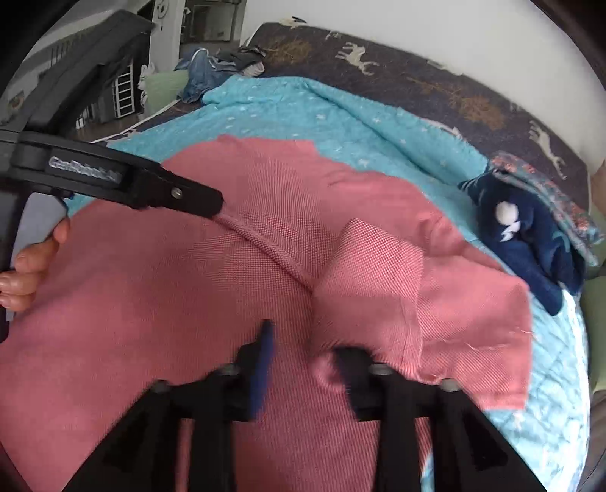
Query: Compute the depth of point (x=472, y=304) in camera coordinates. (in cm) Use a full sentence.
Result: Point (x=472, y=304) sits 13.6 cm from the camera.
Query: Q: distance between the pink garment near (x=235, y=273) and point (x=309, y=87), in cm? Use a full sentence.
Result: The real-world distance between the pink garment near (x=235, y=273) and point (x=309, y=87) is approximately 89.5 cm.
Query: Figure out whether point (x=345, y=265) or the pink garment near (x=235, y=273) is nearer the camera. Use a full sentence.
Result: Depth-wise, of the pink garment near (x=235, y=273) and point (x=345, y=265), the nearer is point (x=345, y=265).
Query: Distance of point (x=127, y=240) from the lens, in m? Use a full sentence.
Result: Point (x=127, y=240) appears at a camera distance of 0.143 m.
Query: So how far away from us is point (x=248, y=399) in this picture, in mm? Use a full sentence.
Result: Seen from the camera, point (x=248, y=399) lies at a depth of 64 mm.
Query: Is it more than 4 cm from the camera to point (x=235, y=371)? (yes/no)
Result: yes
